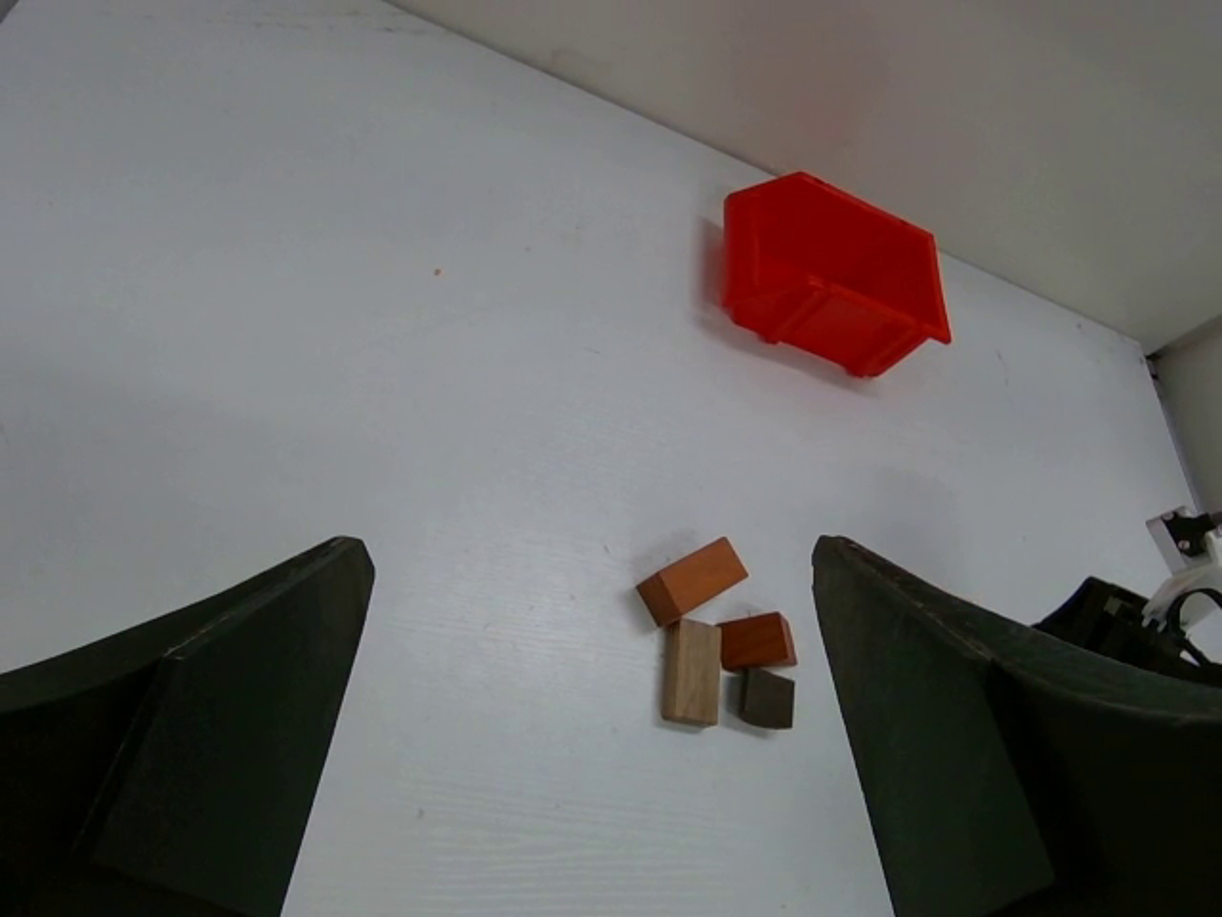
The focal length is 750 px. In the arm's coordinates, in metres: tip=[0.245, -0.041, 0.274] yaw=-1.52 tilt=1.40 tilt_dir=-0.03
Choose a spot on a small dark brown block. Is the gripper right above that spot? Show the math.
Small dark brown block: pixel (766, 707)
Where the gripper would land: (384, 738)
Error right in the picture ~ 0.220 m
Error up in the picture ~ 0.028 m
Picture right, in the arm's axes = (cos(yaw), sin(yaw)) = (cos(-1.52), sin(-1.52)) = (0.051, -0.999)
Picture up, in the arm's axes = (-sin(yaw), cos(yaw)) = (0.999, 0.051)
Move = error right * picture right + error up * picture up = 0.220 * (0.051, -0.999) + 0.028 * (0.999, 0.051) = (0.039, -0.218) m
New position = tip + move = (0.245, -0.041) + (0.039, -0.218) = (0.284, -0.259) m
Distance to move = sqrt(0.039**2 + (-0.218)**2) = 0.221 m
Lined up (within 0.02 m)? 0.221 >= 0.02, so no
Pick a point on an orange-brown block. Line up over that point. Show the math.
Orange-brown block: pixel (697, 577)
Where the gripper would land: (384, 738)
Error right in the picture ~ 0.168 m
Error up in the picture ~ 0.099 m
Picture right, in the arm's axes = (cos(yaw), sin(yaw)) = (cos(-1.52), sin(-1.52)) = (0.051, -0.999)
Picture up, in the arm's axes = (-sin(yaw), cos(yaw)) = (0.999, 0.051)
Move = error right * picture right + error up * picture up = 0.168 * (0.051, -0.999) + 0.099 * (0.999, 0.051) = (0.107, -0.163) m
New position = tip + move = (0.245, -0.041) + (0.107, -0.163) = (0.352, -0.204) m
Distance to move = sqrt(0.107**2 + (-0.163)**2) = 0.195 m
Lined up before the move (within 0.02 m)? 0.195 >= 0.02, so no
